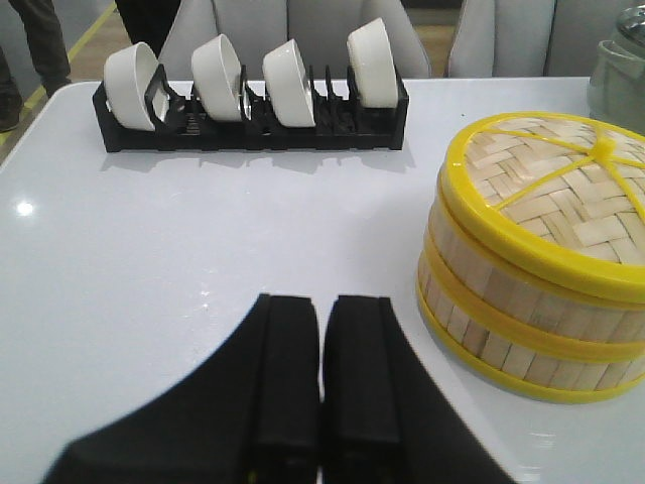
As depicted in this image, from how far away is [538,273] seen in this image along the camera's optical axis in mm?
333

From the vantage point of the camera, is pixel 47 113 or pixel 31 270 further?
pixel 47 113

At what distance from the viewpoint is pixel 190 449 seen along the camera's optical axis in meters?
0.06

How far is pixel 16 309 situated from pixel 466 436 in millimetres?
496

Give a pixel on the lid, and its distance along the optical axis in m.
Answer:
[564,193], 0.359 m

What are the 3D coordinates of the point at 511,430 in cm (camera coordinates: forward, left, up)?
(38.5, -14.5, -16.2)

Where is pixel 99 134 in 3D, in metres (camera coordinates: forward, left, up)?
(0.704, 0.317, 0.120)

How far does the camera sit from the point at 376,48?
626 millimetres

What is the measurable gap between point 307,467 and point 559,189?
34.2cm

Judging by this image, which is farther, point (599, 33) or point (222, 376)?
point (599, 33)

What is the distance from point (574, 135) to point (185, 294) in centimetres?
37.7

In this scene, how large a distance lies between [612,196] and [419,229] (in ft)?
0.76

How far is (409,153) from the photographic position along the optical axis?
0.69 meters

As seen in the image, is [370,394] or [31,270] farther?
[31,270]

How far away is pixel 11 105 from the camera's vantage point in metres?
2.31

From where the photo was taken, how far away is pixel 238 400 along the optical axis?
0.07 metres

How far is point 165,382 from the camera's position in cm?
40.5

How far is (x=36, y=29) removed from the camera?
2212mm
